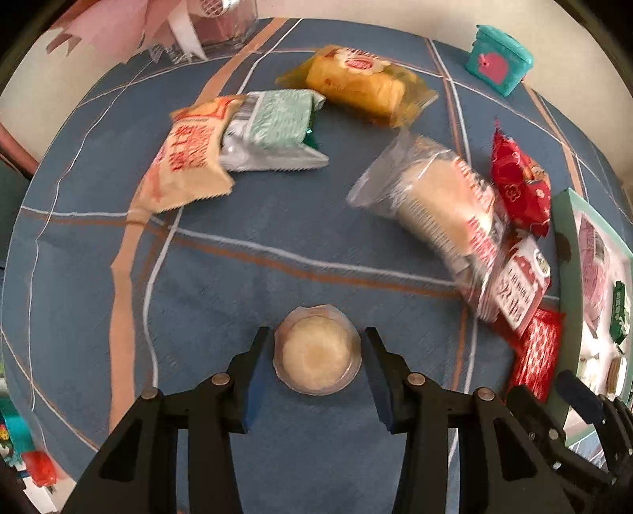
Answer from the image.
quick q: the spot located at <355, 84> farther from cam than the small round pudding cup located at <316, 349>? Format: JSON
Answer: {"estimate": true}
Tell me the distance from the camera to the point at <379, 386>. Give it in cm. Format: JSON
Answer: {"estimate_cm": 8.1}
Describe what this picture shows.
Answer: A black two-jawed gripper reaches toward a small round cup on a blue striped tablecloth, with several wrapped snacks scattered around it and a green-edged tray at the right.
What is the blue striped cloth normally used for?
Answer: Covering a table
Distance, the spot located at <277, 127> to the small round pudding cup located at <316, 349>? Give it in cm. Format: JSON
Answer: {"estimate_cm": 12.3}
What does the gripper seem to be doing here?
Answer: Picking up a small round cup
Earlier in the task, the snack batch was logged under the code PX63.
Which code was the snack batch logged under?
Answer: The snack batch was logged under the code PX63.
